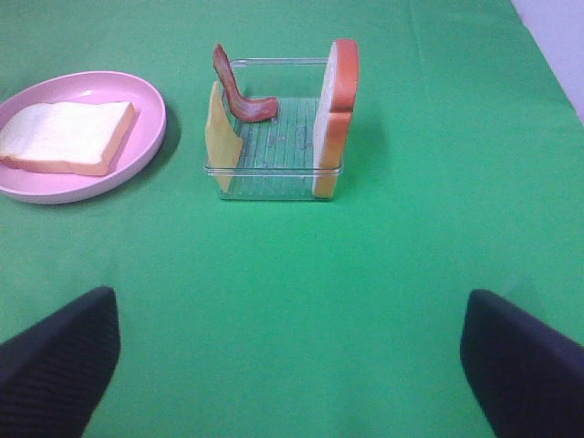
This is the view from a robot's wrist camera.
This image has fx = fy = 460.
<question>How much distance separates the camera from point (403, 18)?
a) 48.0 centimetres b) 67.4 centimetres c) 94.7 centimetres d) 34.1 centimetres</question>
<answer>b) 67.4 centimetres</answer>
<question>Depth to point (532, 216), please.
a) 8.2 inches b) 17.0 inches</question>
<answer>b) 17.0 inches</answer>
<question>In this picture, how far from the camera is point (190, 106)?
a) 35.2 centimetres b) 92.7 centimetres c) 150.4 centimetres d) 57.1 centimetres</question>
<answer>d) 57.1 centimetres</answer>
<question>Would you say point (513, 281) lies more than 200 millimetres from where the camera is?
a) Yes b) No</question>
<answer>a) Yes</answer>
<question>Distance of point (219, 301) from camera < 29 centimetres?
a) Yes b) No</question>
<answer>b) No</answer>
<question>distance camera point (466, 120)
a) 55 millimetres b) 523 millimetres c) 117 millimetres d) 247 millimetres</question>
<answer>b) 523 millimetres</answer>
